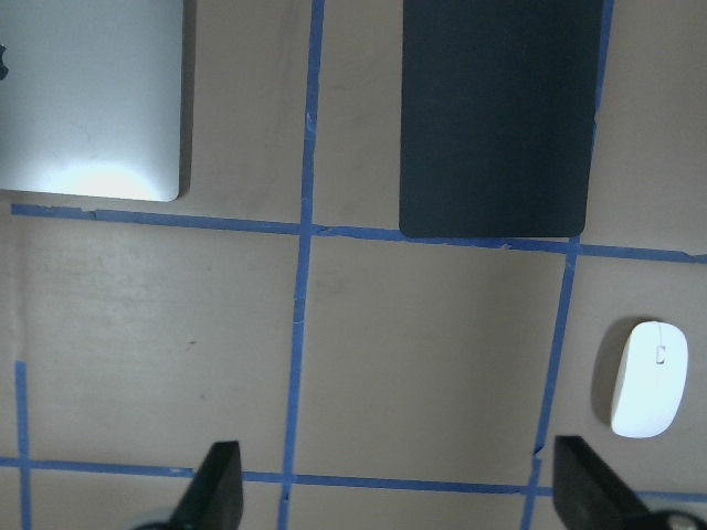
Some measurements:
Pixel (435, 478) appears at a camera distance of 49.5 cm.
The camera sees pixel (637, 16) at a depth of 42.1 cm.
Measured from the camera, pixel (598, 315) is 47.1 cm away.
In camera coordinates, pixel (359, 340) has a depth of 46.7 cm.
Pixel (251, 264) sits 45.0 cm from the camera.
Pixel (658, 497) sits 51.0 cm from the camera.
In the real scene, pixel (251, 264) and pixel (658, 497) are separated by 46.2 cm, point to point.
